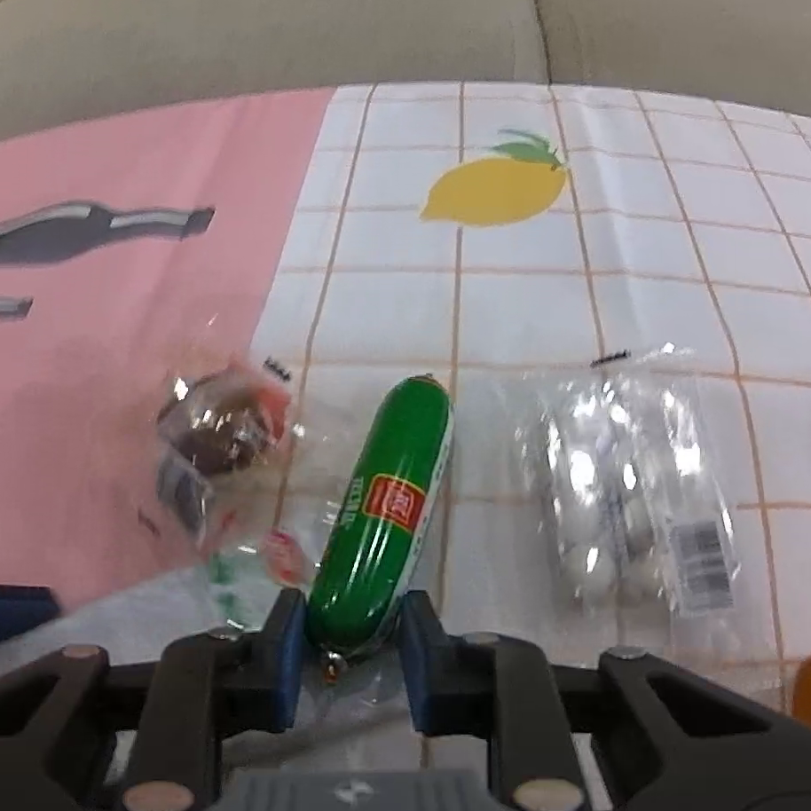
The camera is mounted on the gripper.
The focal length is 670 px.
Question: For my lab report, what is the width of the green sausage?
A) 0.020 meters
B) 0.010 meters
Answer: A)

Question: At what distance from the camera does the green sausage appear?
A) 0.288 meters
B) 0.074 meters
C) 0.146 meters
Answer: C)

